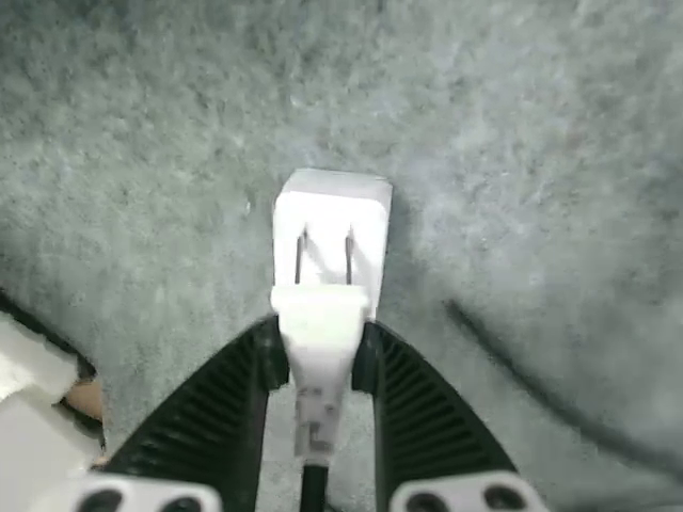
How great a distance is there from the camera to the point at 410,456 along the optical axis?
0.085m

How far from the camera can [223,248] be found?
16.0 centimetres

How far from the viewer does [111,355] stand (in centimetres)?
20.4

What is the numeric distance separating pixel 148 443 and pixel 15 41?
4.90 inches

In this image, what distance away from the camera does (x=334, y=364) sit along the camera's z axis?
11.4cm

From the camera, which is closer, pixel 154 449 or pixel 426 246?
pixel 154 449

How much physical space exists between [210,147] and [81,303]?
0.097 metres

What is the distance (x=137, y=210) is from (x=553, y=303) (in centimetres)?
13.5

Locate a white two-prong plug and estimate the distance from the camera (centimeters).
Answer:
[317, 395], 11.7 centimeters

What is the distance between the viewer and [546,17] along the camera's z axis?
0.106 metres

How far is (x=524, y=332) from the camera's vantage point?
0.495ft

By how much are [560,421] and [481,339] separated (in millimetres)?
46

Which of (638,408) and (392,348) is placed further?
(638,408)

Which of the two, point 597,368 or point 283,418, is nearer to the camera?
point 597,368

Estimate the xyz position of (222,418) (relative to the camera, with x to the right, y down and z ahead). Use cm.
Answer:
(-2.4, 3.0, 9.0)

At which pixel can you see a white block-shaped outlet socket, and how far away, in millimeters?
(334, 202), 123 millimeters

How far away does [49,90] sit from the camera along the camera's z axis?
0.142 meters

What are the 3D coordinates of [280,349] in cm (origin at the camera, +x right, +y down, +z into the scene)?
(-1.7, 2.2, 11.2)

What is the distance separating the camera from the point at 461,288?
0.148m
